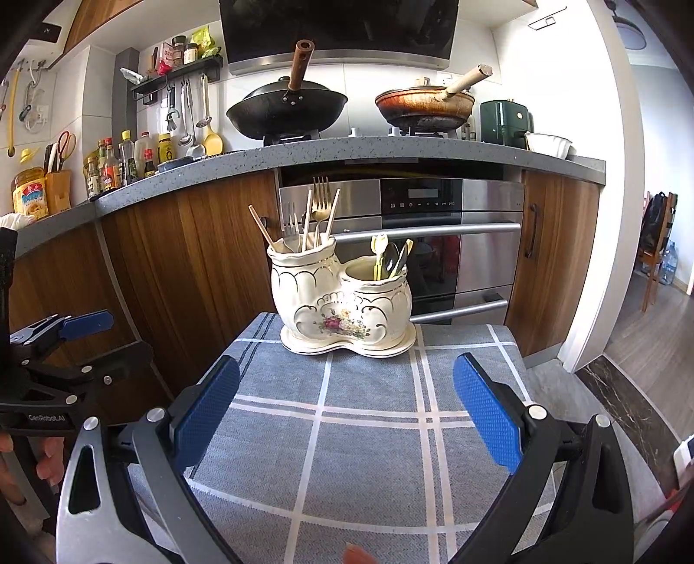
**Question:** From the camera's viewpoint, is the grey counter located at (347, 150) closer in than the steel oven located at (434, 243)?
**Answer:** yes

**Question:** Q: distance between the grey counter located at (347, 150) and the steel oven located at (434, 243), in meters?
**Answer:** 0.280 meters

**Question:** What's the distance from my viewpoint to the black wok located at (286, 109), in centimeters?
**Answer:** 54.3 centimeters

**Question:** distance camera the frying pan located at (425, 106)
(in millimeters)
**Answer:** 590 millimeters

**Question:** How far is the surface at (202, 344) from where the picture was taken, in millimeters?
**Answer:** 608 millimeters

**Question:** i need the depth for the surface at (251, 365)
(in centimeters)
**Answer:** 34.4 centimeters

